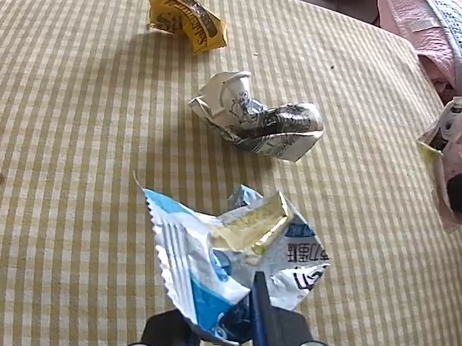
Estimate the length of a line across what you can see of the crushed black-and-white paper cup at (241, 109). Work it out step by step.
True span ≈ 8.1 cm
Endpoints: (200, 89), (313, 144)
Apparent span = √((313 - 200)² + (144 - 89)²) = 126 px
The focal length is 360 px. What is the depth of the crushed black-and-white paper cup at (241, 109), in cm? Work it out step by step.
Depth = focal length · true span / apparent span = 360 · 8.1 / 126 = 23.1 cm
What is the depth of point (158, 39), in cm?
27.9
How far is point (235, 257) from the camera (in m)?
0.109
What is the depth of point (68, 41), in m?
0.250
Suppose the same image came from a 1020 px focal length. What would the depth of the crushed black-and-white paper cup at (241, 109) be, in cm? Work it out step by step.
Depth = focal length · true span / apparent span = 1020 · 8.1 / 126 = 65.6 cm
